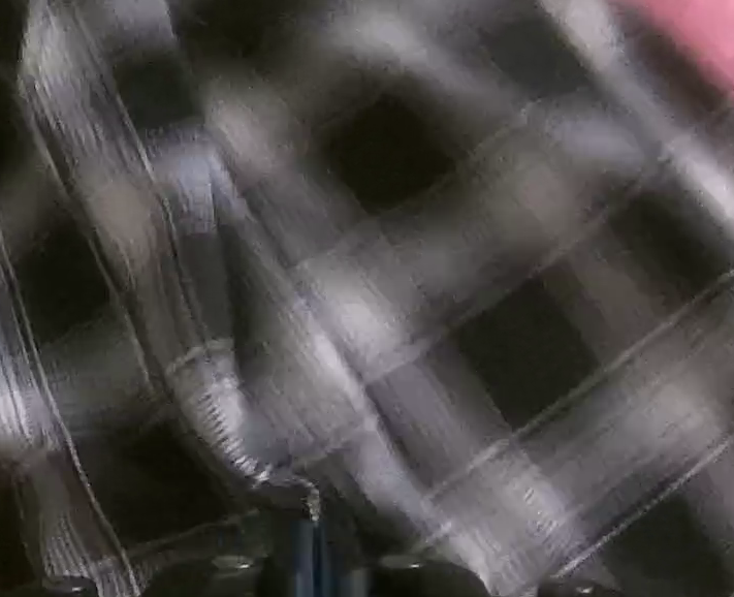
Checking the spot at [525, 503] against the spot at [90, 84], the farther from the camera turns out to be the spot at [90, 84].
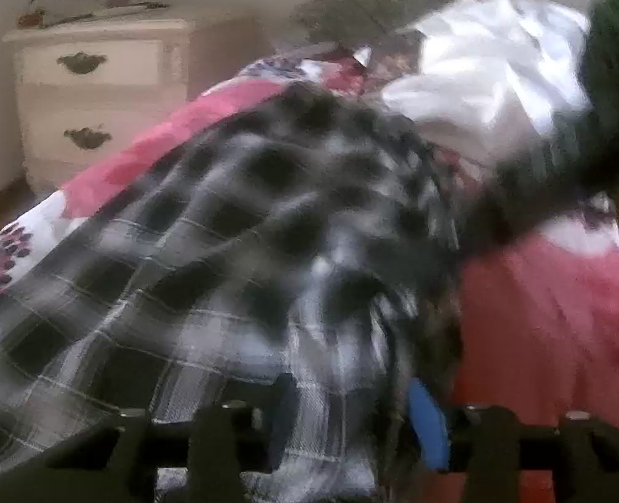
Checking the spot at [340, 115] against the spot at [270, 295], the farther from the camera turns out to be the spot at [340, 115].
